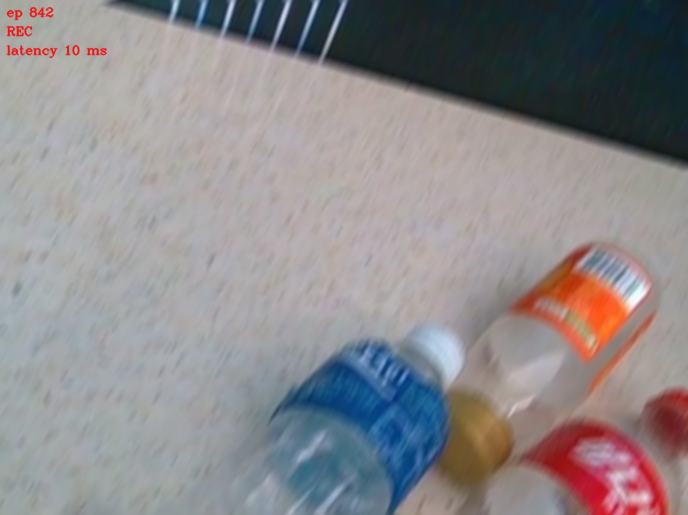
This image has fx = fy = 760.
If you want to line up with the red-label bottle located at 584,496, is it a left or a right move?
The answer is right.
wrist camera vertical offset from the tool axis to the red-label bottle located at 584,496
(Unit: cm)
Shift 16.5 cm down to line up.
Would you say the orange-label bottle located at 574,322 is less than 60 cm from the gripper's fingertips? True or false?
True
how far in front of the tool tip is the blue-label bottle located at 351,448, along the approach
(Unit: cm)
13.8 cm in the pointing direction.
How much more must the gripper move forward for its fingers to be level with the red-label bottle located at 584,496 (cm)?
About 14.6 cm.
